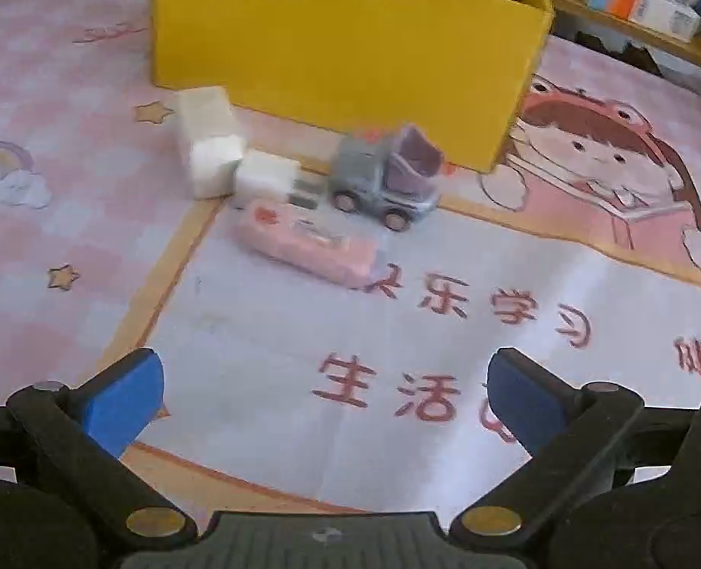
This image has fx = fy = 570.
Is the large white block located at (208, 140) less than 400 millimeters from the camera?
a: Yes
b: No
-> a: Yes
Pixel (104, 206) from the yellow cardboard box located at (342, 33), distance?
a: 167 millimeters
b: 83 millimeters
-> a: 167 millimeters
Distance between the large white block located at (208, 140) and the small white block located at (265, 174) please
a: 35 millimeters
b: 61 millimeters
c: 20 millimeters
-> a: 35 millimeters
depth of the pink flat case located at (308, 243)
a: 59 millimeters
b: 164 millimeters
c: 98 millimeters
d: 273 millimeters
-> d: 273 millimeters
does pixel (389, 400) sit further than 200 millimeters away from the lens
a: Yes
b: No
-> a: Yes
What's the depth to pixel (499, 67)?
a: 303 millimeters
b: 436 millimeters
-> a: 303 millimeters
